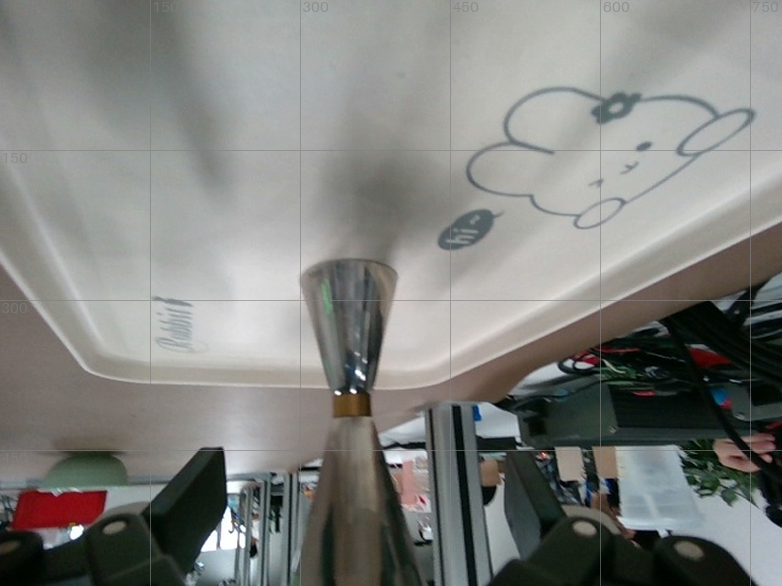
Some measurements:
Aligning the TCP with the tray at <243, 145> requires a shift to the left.
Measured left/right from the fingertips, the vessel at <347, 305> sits 8 mm to the left.
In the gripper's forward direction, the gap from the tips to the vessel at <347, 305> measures 22 mm.
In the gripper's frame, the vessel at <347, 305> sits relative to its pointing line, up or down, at 58 mm up.
